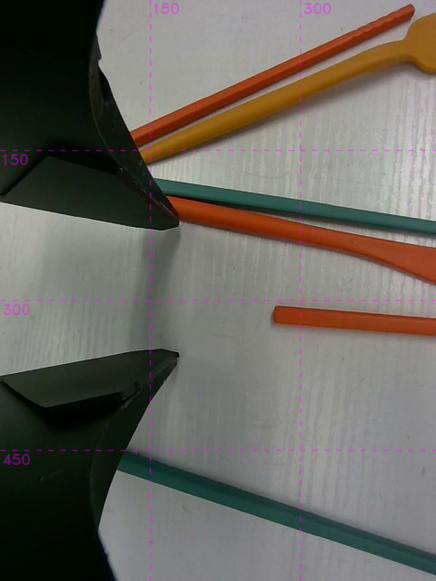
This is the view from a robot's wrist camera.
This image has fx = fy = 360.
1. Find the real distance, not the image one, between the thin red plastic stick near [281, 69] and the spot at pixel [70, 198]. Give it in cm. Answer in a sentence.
A straight line from the thin red plastic stick near [281, 69] to the spot at pixel [70, 198] would be 10.3 cm long.
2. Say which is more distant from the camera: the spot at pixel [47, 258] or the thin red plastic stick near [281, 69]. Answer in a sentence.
Comparing the thin red plastic stick near [281, 69] and the spot at pixel [47, 258], the more distant object is the spot at pixel [47, 258].
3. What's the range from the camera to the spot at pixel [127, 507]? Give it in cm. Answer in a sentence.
Along the camera's viewing axis, the spot at pixel [127, 507] is 15.0 cm out.
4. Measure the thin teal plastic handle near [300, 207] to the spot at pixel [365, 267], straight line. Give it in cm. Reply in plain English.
Straight-line distance, the thin teal plastic handle near [300, 207] to the spot at pixel [365, 267]: 3.4 cm.
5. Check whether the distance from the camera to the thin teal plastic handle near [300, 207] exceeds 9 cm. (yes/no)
Yes
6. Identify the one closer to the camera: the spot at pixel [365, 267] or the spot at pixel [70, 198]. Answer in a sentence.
Looking at the spot at pixel [365, 267] and the spot at pixel [70, 198], the camera sits closer to the spot at pixel [70, 198].
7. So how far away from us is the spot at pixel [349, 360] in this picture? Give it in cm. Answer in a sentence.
The distance from the camera to the spot at pixel [349, 360] is 13.1 cm.
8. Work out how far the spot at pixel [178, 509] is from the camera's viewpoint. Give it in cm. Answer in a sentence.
The range from the camera to the spot at pixel [178, 509] is 14.4 cm.
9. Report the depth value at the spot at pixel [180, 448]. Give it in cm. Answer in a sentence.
From the viewpoint of this photo, the spot at pixel [180, 448] is 14.6 cm away.
